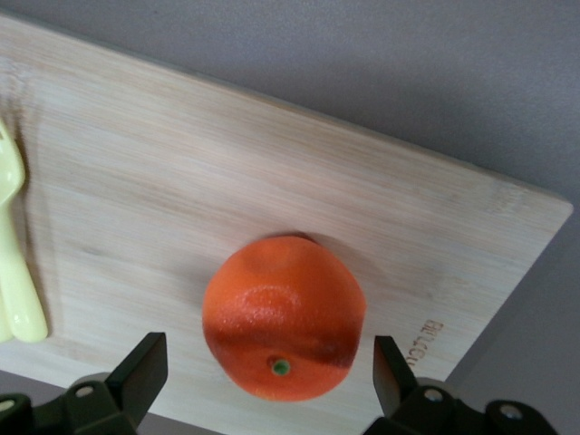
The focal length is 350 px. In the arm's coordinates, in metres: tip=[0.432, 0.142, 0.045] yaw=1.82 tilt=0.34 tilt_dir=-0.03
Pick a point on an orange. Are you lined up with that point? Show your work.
Orange: pixel (285, 305)
Going straight down, the gripper lands at: (270, 354)
Offset right in the image ~ 0.009 m
Offset up in the image ~ 0.038 m
Image right, in the arm's axes = (cos(yaw), sin(yaw)) = (cos(1.82), sin(1.82)) = (-0.247, 0.969)
Image up, in the arm's axes = (-sin(yaw), cos(yaw)) = (-0.969, -0.247)
Move = offset right * image right + offset up * image up = 0.009 * (-0.247, 0.969) + 0.038 * (-0.969, -0.247) = (-0.039, -0.001) m
Goal = tip + move = (0.432, 0.142) + (-0.039, -0.001) = (0.393, 0.141) m
Length of the move = sqrt((-0.039)**2 + (-0.001)**2) = 0.039 m
Lined up (within 0.02 m)? 0.039 >= 0.02, so no
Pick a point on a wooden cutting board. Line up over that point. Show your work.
Wooden cutting board: pixel (161, 168)
Going straight down, the gripper lands at: (270, 354)
Offset right in the image ~ -0.056 m
Offset up in the image ~ 0.079 m
Image right, in the arm's axes = (cos(yaw), sin(yaw)) = (cos(1.82), sin(1.82)) = (-0.247, 0.969)
Image up, in the arm's axes = (-sin(yaw), cos(yaw)) = (-0.969, -0.247)
Move = offset right * image right + offset up * image up = -0.056 * (-0.247, 0.969) + 0.079 * (-0.969, -0.247) = (-0.063, -0.074) m
Goal = tip + move = (0.432, 0.142) + (-0.063, -0.074) = (0.369, 0.068) m
Length of the move = sqrt((-0.063)**2 + (-0.074)**2) = 0.097 m
Already lined up (within 0.02 m)? 0.097 >= 0.02, so no
